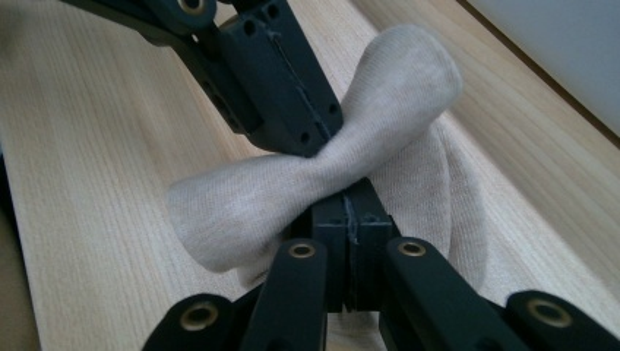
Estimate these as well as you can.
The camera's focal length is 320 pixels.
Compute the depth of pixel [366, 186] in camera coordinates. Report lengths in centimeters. About 7.9 cm.
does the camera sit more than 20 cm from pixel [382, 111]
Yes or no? No
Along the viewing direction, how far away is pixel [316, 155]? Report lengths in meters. The camera is 0.079 m from pixel [316, 155].
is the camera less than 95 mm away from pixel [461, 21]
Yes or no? No
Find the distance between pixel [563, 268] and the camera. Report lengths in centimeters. 11.0 cm or so.
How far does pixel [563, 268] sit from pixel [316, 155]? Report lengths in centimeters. About 9.9 cm, straight-line.
